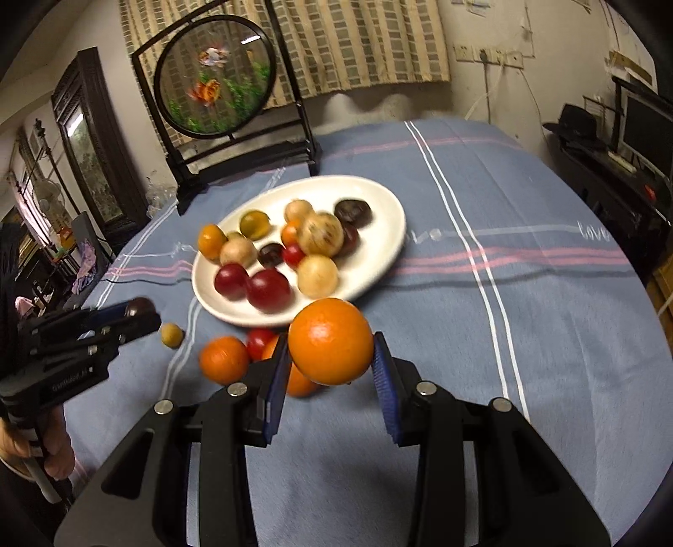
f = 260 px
What depth would a depth sensor at the camera report for the spot at (507, 341)? About 0.165 metres from the camera.
What's the distance from my viewpoint to the spot at (438, 299)? Its depth is about 0.209 metres.
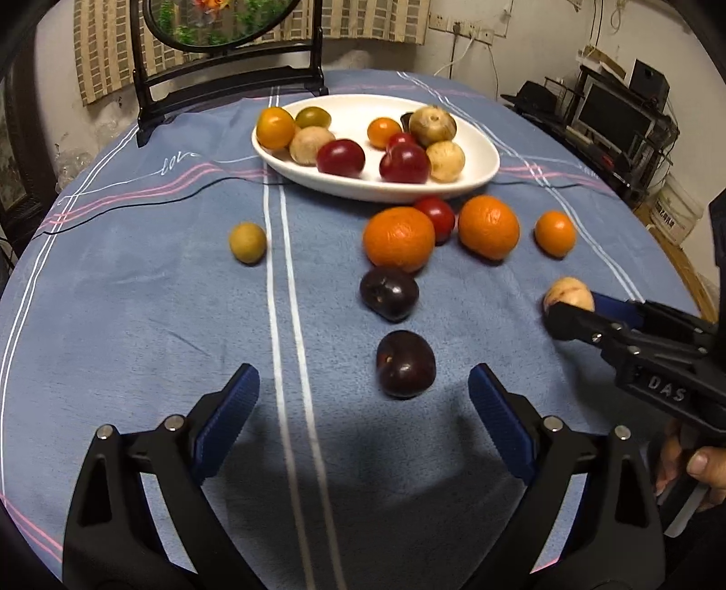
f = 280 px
What depth would a depth sensor at the camera report for the spot at (598, 281)? About 0.189 metres from the camera.
What's the distance from my viewpoint to the spot at (516, 202)? Its depth is about 0.241 metres.
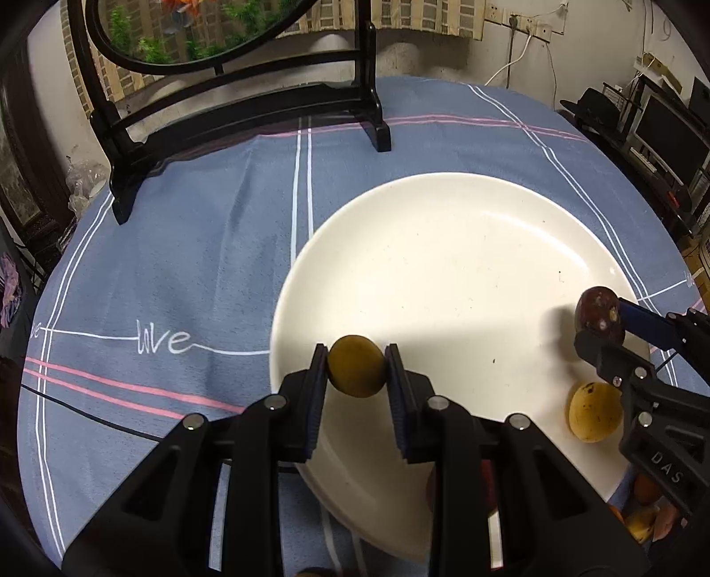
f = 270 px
What depth would a depth sensor at the camera report for the spot at (217, 166)? About 0.267 metres from the camera.
What's the distance from my viewpoint to the spot at (555, 365)? Its depth is about 0.134 metres.
